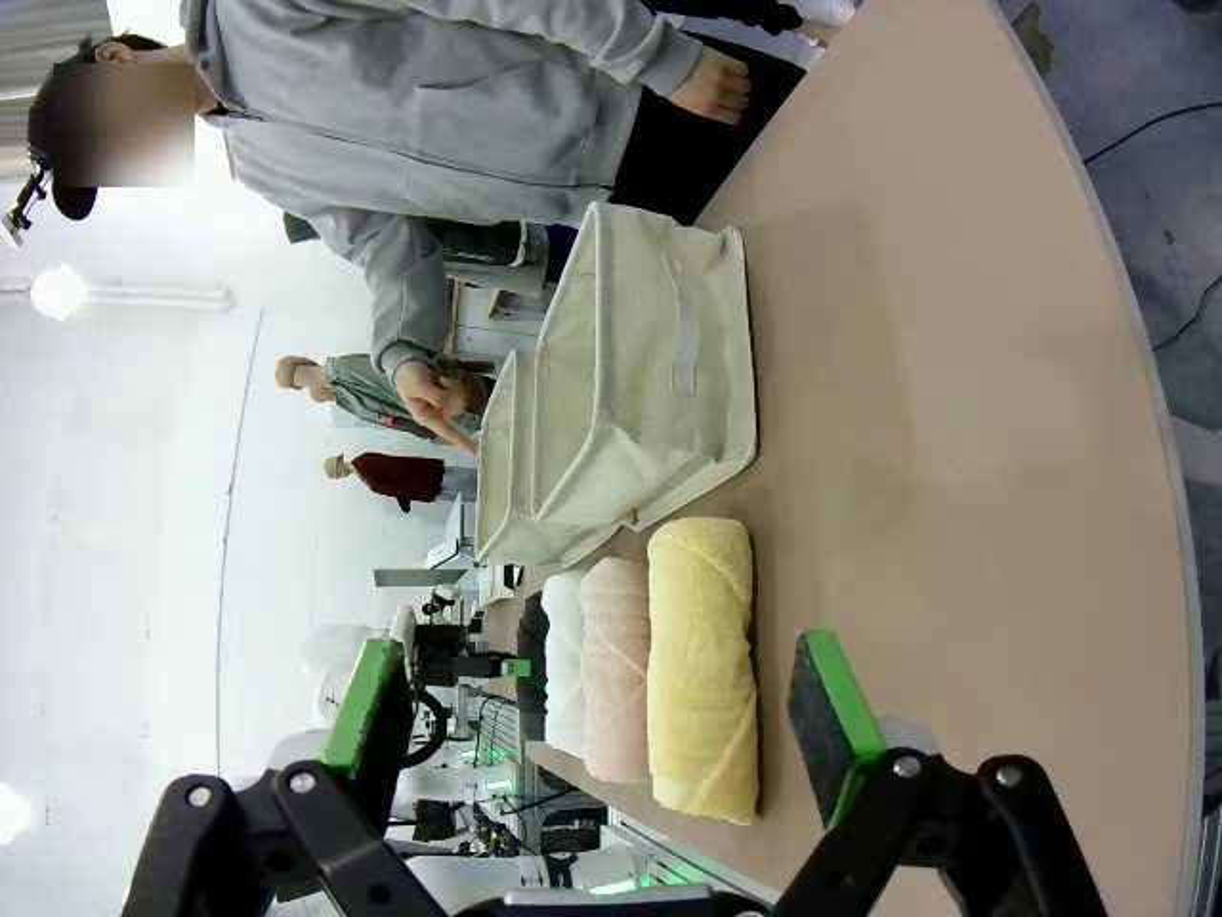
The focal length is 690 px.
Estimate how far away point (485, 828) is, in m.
2.308
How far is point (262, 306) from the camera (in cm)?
542.7
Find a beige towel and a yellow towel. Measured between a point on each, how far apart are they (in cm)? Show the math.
Beige towel: at (617, 583), depth ≈ 65.7 cm
Yellow towel: at (701, 679), depth ≈ 46.3 cm
Difference in the image plane ≈ 6.8 cm
Depth difference = 65.7 - 46.3 = 19.4 cm
Distance = √(difference in the image plane² + depth difference²) = √(6.8² + 19.4²) = 20.6 cm
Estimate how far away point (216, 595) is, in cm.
475.6
